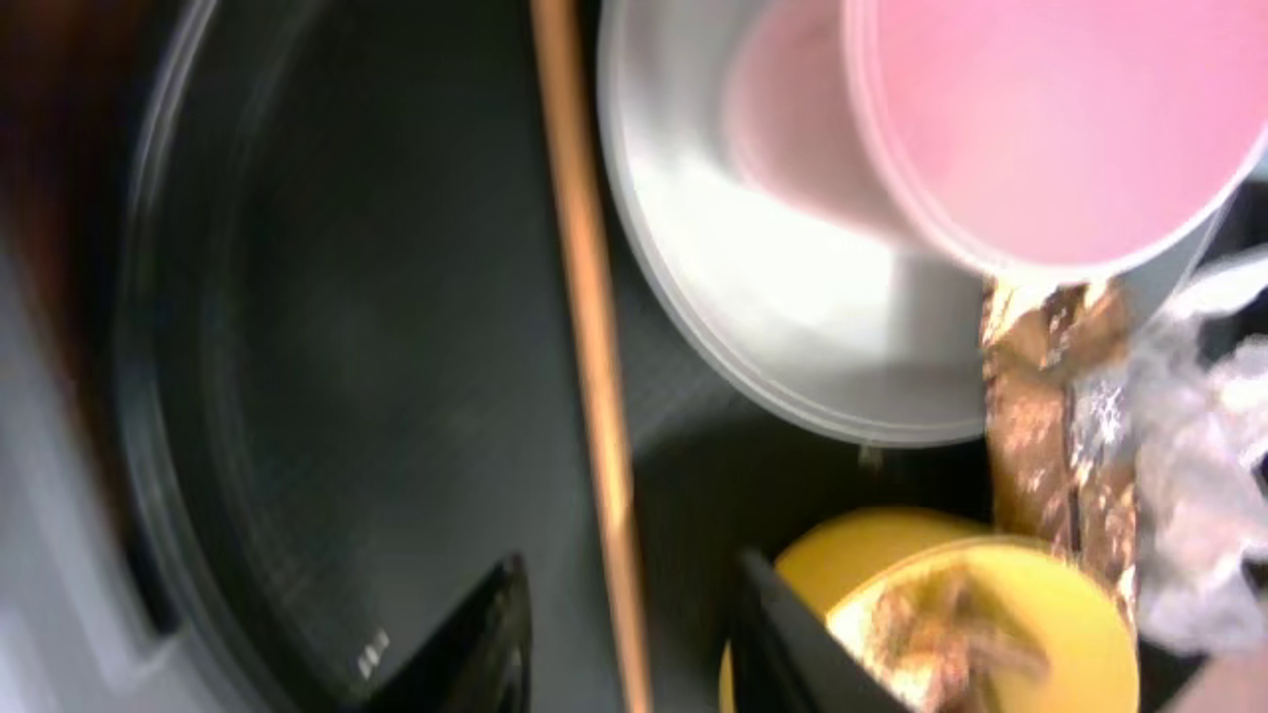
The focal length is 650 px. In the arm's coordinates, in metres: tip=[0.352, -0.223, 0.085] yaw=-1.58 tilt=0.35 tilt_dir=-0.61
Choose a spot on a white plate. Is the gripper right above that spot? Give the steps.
White plate: pixel (829, 319)
Going straight down, the gripper lands at: (566, 424)
Offset right in the picture ≈ 0.078 m
Offset up in the picture ≈ 0.029 m
Picture right, in the arm's axes = (cos(yaw), sin(yaw)) = (cos(-1.58), sin(-1.58)) = (-0.009, -1.000)
Picture up, in the arm's axes = (-sin(yaw), cos(yaw)) = (1.000, -0.009)
Move = offset right × picture right + offset up × picture up = 0.078 × (-0.009, -1.000) + 0.029 × (1.000, -0.009) = (0.028, -0.078) m
New position = tip + move = (0.352, -0.223) + (0.028, -0.078) = (0.380, -0.301) m
Distance to move = √(0.028² + (-0.078)²) = 0.083 m
Lined up (within 0.02 m)? 0.083 ≥ 0.02, so no
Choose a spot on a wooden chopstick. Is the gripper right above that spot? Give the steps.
Wooden chopstick: pixel (561, 72)
Going straight down, the gripper lands at: (566, 424)
Offset right in the picture ≈ -0.001 m
Offset up in the picture ≈ 0.093 m
Picture right, in the arm's axes = (cos(yaw), sin(yaw)) = (cos(-1.58), sin(-1.58)) = (-0.009, -1.000)
Picture up, in the arm's axes = (-sin(yaw), cos(yaw)) = (1.000, -0.009)
Move = offset right × picture right + offset up × picture up = -0.001 × (-0.009, -1.000) + 0.093 × (1.000, -0.009) = (0.093, 0.000) m
New position = tip + move = (0.352, -0.223) + (0.093, 0.000) = (0.445, -0.223) m
Distance to move = √(0.093² + 0.000²) = 0.093 m
Lined up (within 0.02 m)? 0.093 ≥ 0.02, so no
